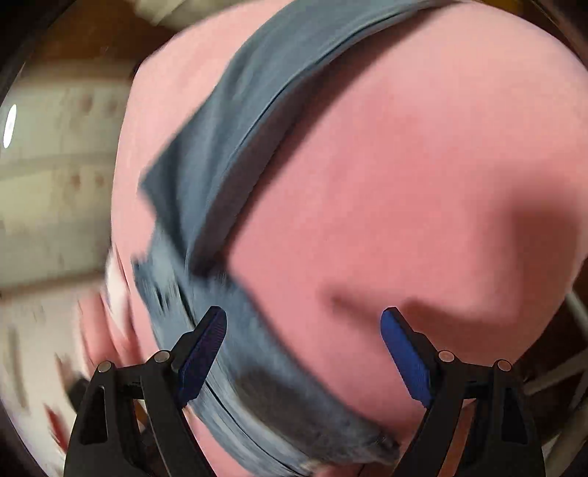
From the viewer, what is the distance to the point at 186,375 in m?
0.062

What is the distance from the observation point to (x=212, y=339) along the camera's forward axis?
89mm

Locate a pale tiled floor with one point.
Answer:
(55, 219)

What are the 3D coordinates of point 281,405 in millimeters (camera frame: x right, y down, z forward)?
(-14, 137, 160)

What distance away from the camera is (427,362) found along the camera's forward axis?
6.4 cm

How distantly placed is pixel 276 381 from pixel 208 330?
0.109 metres

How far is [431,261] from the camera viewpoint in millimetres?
105

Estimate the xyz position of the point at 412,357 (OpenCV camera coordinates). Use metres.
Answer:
(0.045, 0.043, 0.072)

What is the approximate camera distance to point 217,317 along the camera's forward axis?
0.099 m

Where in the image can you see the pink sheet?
[404,183]

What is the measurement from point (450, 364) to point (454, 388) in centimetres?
1.1

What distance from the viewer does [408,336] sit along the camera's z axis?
82 mm

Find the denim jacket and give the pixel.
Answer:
[220,183]

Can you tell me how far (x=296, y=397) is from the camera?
0.509ft

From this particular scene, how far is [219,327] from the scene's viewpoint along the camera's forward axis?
0.328 ft
